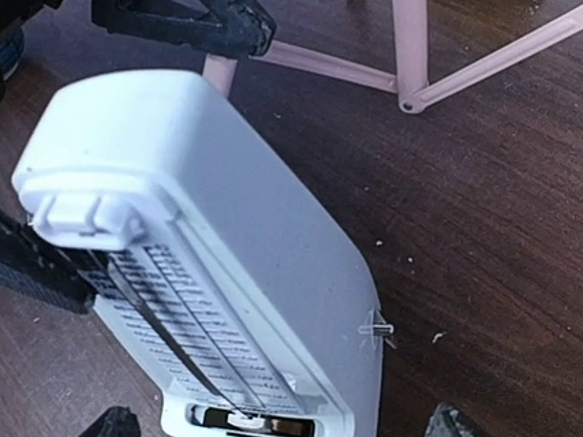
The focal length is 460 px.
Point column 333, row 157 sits 12.3 in from the camera.
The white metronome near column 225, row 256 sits 3.3 in from the camera.
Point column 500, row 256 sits 9.9 in from the camera.
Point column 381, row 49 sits 14.2 in from the camera.
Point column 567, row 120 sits 11.3 in from the camera.
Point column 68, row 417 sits 9.8 in from the camera.
